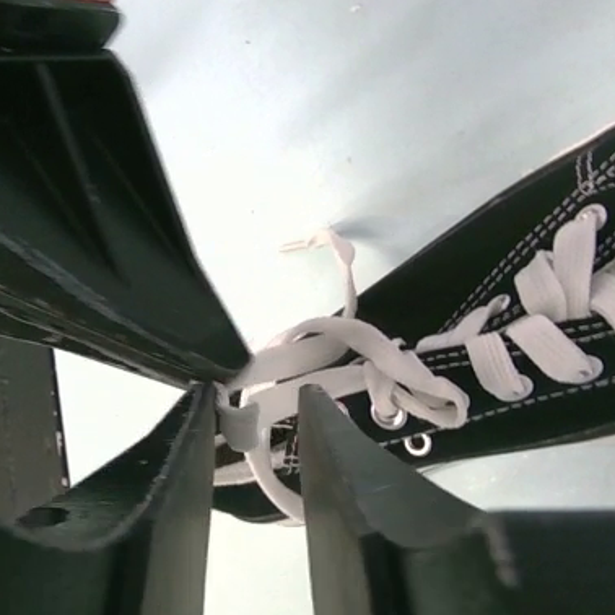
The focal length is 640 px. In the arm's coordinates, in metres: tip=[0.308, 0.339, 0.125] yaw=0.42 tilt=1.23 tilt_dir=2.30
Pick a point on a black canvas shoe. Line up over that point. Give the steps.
Black canvas shoe: at (599, 303)
Going straight down, the gripper lands at: (458, 420)
Gap right in the picture ≈ 0.064 m
Gap up in the picture ≈ 0.021 m
Picture right, in the arm's axes = (cos(yaw), sin(yaw)) = (cos(0.42), sin(0.42)) = (0.913, 0.408)
Picture up, in the arm's axes = (-sin(yaw), cos(yaw)) = (-0.408, 0.913)
Move = gap right × picture right + gap up × picture up = 0.064 × (0.913, 0.408) + 0.021 × (-0.408, 0.913) = (0.050, 0.045) m
Goal = tip + move = (0.308, 0.339) + (0.050, 0.045) = (0.358, 0.384) m
Distance to move = √(0.050² + 0.045²) = 0.067 m
Lined up before moving (within 0.02 m)? 0.067 ≥ 0.02, so no
